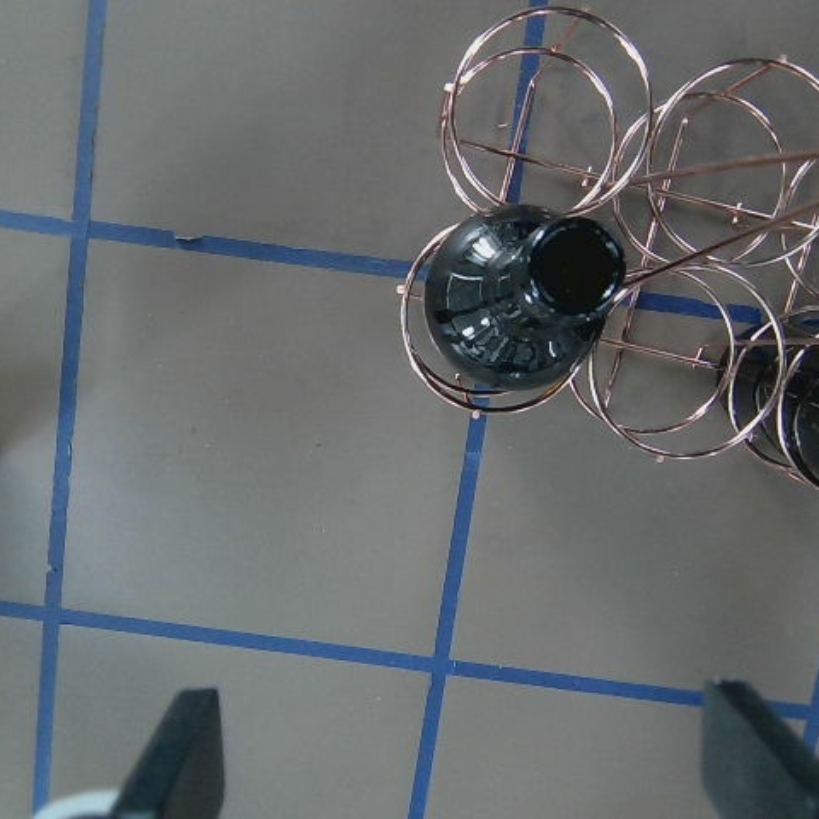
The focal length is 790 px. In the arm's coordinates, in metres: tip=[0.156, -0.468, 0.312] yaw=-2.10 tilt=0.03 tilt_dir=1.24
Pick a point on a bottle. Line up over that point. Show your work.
Bottle: pixel (524, 280)
Spot straight below the gripper: (434, 455)
Gap right in the picture ~ 0.021 m
Gap up in the picture ~ 0.087 m
Picture right, in the arm's axes = (cos(yaw), sin(yaw)) = (cos(-2.10), sin(-2.10)) = (-0.505, -0.863)
Picture up, in the arm's axes = (-sin(yaw), cos(yaw)) = (0.863, -0.505)
Move = gap right * picture right + gap up * picture up = 0.021 * (-0.505, -0.863) + 0.087 * (0.863, -0.505) = (0.064, -0.062) m
Target = tip + move = (0.156, -0.468) + (0.064, -0.062) = (0.220, -0.530) m
Distance to move = sqrt(0.064**2 + (-0.062)**2) = 0.089 m
Lined up to begin with (within 0.02 m)? 0.089 >= 0.02, so no
